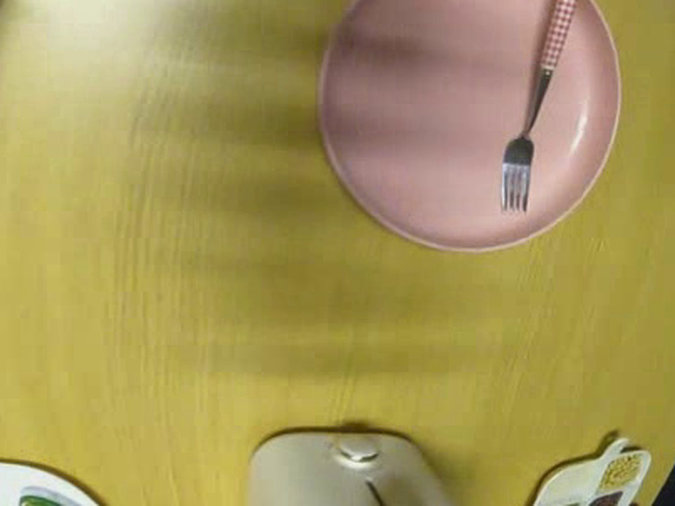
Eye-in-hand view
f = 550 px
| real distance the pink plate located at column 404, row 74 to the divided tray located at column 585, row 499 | 56.1 centimetres. |
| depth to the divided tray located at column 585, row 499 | 53.6 centimetres. |
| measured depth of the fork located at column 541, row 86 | 31.7 centimetres. |
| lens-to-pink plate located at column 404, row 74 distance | 30.8 centimetres. |
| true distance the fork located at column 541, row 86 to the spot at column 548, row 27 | 5.0 centimetres. |
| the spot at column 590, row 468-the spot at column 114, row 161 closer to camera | The spot at column 114, row 161. |
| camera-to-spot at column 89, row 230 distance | 30.9 centimetres. |
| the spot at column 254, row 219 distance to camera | 33.1 centimetres. |
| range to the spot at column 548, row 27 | 31.4 centimetres. |
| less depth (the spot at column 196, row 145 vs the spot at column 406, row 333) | The spot at column 196, row 145. |
